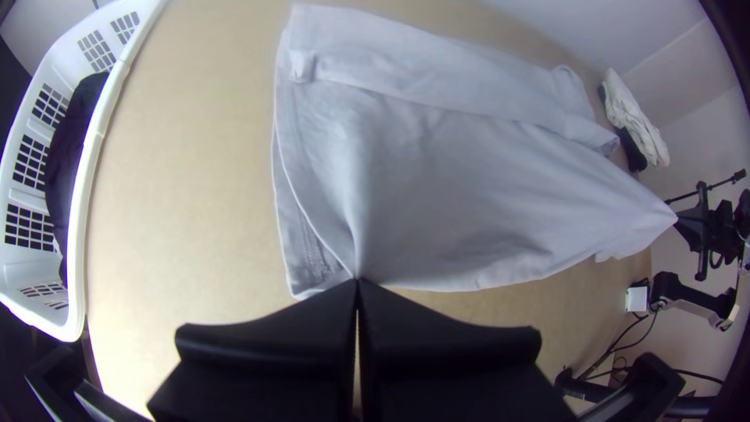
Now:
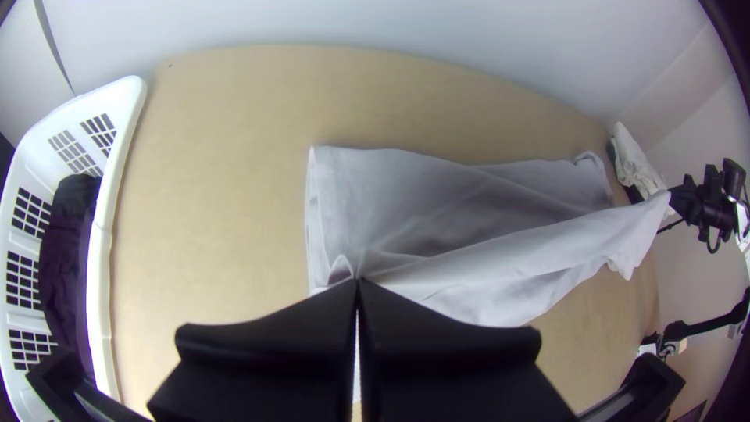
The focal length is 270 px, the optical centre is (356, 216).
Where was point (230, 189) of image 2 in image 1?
[227, 33]
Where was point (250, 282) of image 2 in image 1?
[227, 83]
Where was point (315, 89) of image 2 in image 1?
out of view
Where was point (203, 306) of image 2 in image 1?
[186, 101]
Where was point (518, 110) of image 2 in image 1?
[493, 23]
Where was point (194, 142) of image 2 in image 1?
[207, 12]
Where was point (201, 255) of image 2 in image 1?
[195, 70]
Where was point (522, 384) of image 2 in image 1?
on the gripper
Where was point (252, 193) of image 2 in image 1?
[243, 34]
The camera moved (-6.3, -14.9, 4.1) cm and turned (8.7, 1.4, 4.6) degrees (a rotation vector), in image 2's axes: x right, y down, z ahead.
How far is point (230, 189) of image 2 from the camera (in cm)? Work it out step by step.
Same point in image 1: (227, 33)
Lens distortion: too large to triangulate
Depth by eye ≈ 23.7 cm
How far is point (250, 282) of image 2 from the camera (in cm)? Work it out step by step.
Same point in image 1: (227, 83)
Lens distortion: too large to triangulate
Depth by eye ≈ 21.3 cm
